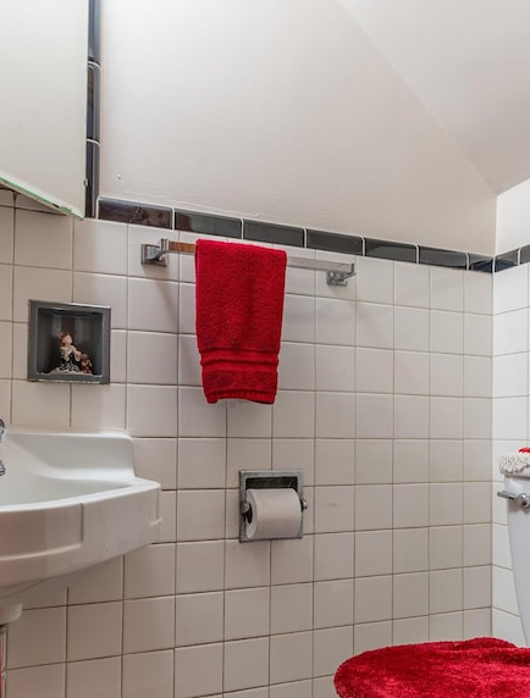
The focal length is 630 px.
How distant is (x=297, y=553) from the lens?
1572 mm

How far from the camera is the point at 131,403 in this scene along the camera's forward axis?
141 cm

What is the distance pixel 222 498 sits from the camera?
149 cm

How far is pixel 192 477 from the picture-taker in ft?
4.80

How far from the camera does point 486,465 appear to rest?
72.7 inches

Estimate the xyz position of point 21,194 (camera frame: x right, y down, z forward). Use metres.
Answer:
(-0.52, -0.33, 1.31)

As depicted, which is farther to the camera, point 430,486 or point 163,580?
point 430,486

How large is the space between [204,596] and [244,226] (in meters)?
0.88

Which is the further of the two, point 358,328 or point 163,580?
point 358,328

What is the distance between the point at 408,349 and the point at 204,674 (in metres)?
0.96

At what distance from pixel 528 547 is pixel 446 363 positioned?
556mm

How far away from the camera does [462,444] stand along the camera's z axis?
1.82 m

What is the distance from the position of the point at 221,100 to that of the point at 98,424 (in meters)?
0.84

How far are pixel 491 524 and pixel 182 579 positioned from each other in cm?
92

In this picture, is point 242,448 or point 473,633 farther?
point 473,633

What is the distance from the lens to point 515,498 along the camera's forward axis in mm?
1432

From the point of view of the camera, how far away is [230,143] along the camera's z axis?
1.55 metres

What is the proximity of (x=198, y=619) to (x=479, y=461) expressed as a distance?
2.95 feet

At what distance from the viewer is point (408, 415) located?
1739 millimetres

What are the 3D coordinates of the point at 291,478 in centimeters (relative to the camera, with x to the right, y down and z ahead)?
(6, 32, 157)

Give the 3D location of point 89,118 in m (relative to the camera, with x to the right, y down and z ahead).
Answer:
(-0.39, -0.52, 1.38)
